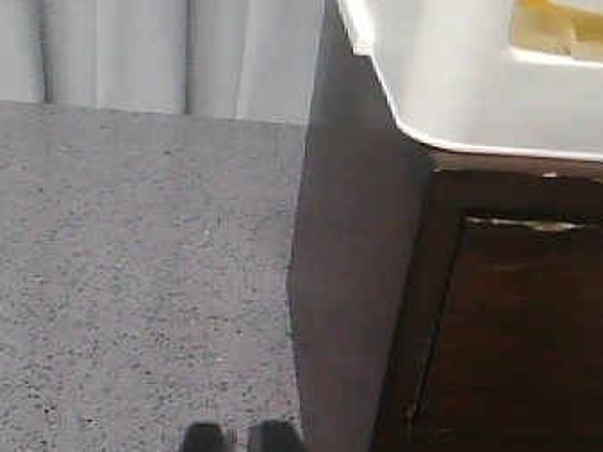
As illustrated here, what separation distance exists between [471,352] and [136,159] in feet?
1.506

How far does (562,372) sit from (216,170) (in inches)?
17.39

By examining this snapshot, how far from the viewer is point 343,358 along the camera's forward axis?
13.59 inches

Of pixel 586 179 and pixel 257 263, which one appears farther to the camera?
pixel 257 263

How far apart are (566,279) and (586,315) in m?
0.015

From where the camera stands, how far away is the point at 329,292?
1.286 feet

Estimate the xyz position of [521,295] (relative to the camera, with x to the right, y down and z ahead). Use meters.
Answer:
(0.064, 0.020, 0.263)

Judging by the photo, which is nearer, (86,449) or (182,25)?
(86,449)

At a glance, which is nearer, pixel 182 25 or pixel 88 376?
pixel 88 376

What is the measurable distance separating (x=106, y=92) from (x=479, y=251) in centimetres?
54.9

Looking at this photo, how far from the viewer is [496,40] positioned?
234 millimetres

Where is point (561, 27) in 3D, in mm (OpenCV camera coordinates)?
(70, -54, 246)

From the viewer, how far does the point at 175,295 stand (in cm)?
53.6

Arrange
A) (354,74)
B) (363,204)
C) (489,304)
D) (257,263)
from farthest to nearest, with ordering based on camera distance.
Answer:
1. (257,263)
2. (354,74)
3. (363,204)
4. (489,304)

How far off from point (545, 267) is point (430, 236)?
0.035m

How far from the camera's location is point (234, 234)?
606mm

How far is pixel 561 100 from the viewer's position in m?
0.242

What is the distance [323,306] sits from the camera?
40.7cm

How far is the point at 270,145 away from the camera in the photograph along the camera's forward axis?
734 mm

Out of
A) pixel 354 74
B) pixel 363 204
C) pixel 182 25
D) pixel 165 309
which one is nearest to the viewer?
pixel 363 204

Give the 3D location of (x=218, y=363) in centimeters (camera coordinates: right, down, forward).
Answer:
(-4.6, 7.6, 48.5)

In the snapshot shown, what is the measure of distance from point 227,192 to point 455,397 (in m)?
0.398

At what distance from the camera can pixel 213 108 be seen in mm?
766
